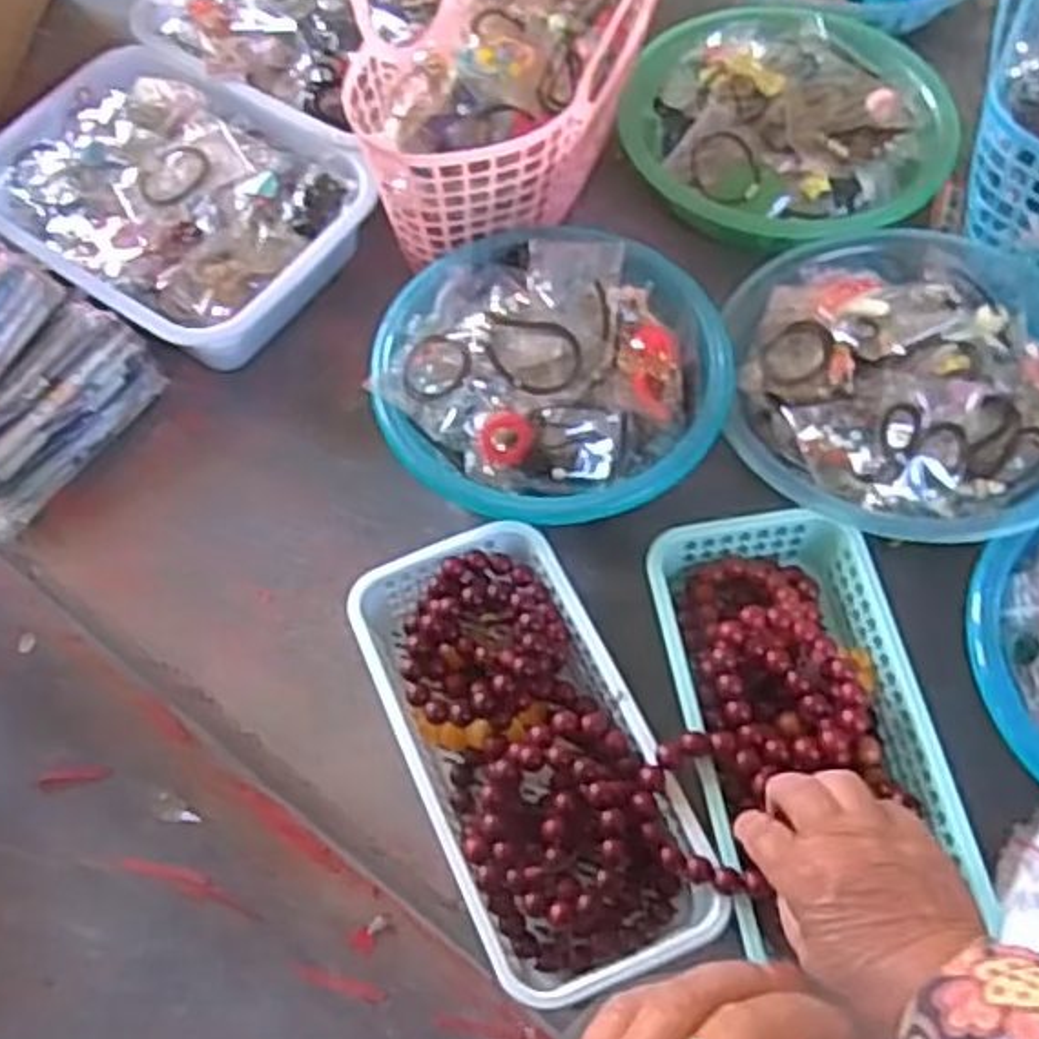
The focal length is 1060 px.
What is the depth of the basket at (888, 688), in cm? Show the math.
Endpoints: (661, 534), (778, 956)
Real size ~ 25.0 cm
Size in pixels = sqrt((778 - 661)**2 + (956 - 534)**2) = 438 px
Depth = focal length * real size / size in pixels = 1060 * 25.0 / 438 = 60.5 cm
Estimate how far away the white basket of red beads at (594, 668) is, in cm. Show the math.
Endpoints: (445, 539), (631, 982)
Real size ~ 27.7 cm
Size in pixels = sqrt((631 - 445)**2 + (982 - 539)**2) = 480 px
Depth = focal length * real size / size in pixels = 1060 * 27.7 / 480 = 61.2 cm
